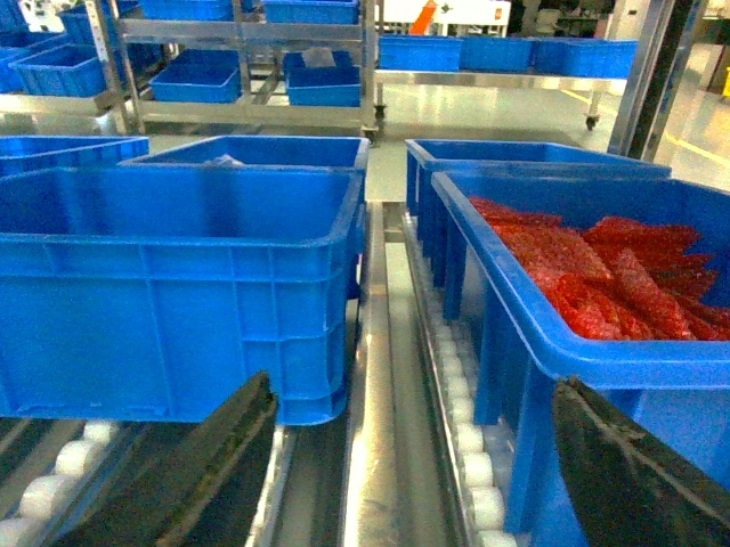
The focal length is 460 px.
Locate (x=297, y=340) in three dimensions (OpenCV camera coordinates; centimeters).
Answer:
(-5.9, 4.5, 35.6)

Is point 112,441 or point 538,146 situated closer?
point 112,441

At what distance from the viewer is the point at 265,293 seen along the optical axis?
33.6cm

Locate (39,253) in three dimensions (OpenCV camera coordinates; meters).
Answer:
(-0.238, -0.021, 0.325)

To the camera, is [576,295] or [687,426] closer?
[687,426]

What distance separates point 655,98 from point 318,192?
0.664 m

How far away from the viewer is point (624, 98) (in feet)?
2.895

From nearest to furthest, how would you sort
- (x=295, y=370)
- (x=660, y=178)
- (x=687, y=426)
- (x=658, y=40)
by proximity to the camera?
(x=687, y=426) → (x=295, y=370) → (x=660, y=178) → (x=658, y=40)

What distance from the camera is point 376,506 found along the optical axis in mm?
295

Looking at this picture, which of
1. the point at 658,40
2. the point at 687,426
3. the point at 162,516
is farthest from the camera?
the point at 658,40

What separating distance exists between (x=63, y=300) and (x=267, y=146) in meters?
0.785

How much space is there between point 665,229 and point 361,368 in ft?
1.427

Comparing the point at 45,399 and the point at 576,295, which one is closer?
the point at 45,399

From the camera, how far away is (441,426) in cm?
43.0

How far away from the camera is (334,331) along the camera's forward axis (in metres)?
0.377

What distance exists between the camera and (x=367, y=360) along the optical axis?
1.514ft

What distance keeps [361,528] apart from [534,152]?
1.006 metres

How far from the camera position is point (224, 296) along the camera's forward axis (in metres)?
0.338

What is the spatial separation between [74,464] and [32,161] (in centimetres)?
57.7

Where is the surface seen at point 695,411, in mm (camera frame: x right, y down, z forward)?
(150, 60, 211)

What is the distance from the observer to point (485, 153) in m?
1.083

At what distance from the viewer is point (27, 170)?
70.4cm

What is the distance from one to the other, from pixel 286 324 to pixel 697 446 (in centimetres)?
26.2
